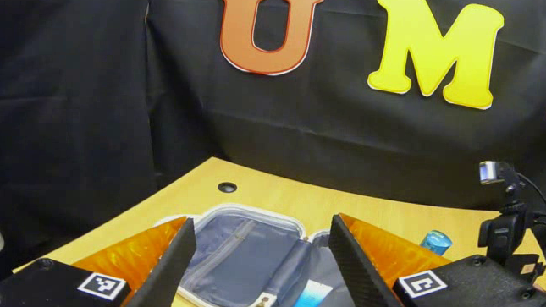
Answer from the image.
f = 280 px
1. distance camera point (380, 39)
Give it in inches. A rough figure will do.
About 22 inches.
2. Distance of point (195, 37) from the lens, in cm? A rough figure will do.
Roughly 71 centimeters from the viewpoint.
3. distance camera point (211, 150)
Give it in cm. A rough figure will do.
About 88 centimeters from the camera.
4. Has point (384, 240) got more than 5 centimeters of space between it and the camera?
yes
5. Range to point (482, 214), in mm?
About 608 millimeters.
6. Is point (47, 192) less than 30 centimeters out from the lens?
no
